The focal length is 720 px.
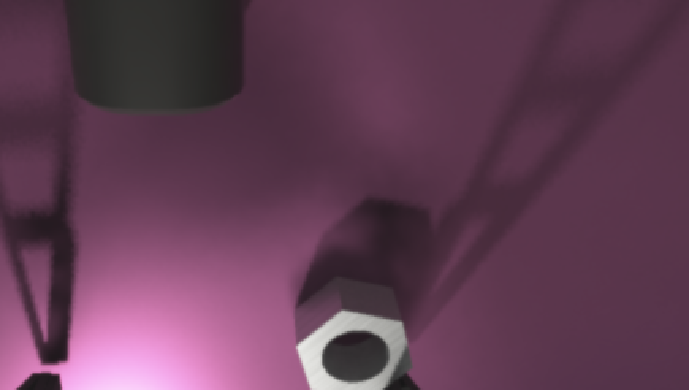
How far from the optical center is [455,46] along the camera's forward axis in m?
0.116

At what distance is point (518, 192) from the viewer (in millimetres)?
131

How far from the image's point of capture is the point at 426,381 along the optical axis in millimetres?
151

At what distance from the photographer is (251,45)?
0.366ft

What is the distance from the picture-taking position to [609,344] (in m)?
0.152

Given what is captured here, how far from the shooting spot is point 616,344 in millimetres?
152

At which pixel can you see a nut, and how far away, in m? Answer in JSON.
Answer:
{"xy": [355, 360], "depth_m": 0.140}
